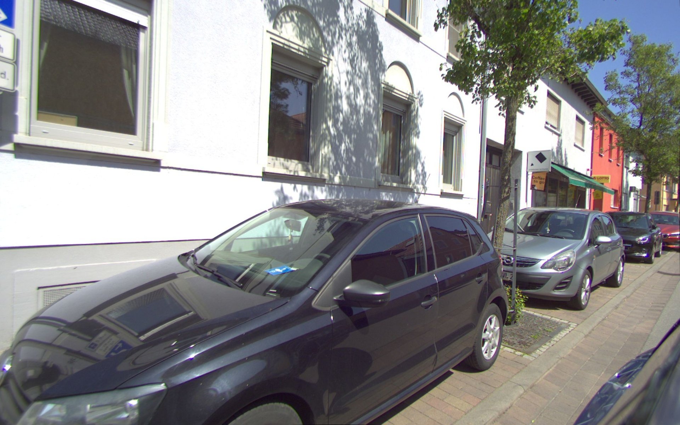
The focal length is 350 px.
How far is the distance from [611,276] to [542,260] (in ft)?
9.59

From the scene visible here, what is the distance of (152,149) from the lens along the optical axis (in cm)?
389

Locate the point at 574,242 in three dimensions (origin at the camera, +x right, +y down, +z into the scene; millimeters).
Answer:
(3785, 524, 5554)

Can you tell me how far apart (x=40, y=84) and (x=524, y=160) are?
12809 mm

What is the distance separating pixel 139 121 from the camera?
3.98 meters

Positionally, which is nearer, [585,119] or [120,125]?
[120,125]

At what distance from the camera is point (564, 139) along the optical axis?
15.4m

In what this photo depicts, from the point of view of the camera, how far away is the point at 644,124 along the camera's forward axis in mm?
13128

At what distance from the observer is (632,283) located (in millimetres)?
7117

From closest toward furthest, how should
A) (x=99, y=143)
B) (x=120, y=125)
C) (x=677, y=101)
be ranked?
(x=99, y=143) → (x=120, y=125) → (x=677, y=101)

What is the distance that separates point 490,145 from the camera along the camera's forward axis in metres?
11.2

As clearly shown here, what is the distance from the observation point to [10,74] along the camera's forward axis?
2844 mm

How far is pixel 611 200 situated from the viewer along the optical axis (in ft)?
72.7

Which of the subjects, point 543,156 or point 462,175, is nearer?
point 462,175

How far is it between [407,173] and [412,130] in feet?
2.89

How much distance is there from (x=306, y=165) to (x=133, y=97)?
2549mm

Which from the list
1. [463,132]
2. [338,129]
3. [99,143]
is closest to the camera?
[99,143]

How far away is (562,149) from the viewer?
15.2m

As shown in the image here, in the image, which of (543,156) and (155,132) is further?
(543,156)

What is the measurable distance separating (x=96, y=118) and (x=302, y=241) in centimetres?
251

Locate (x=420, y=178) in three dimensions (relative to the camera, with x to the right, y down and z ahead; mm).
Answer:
(1893, -642, 7778)

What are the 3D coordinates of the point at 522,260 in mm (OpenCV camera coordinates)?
(2803, 755, 5258)

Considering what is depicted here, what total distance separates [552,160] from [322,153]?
32.1 feet
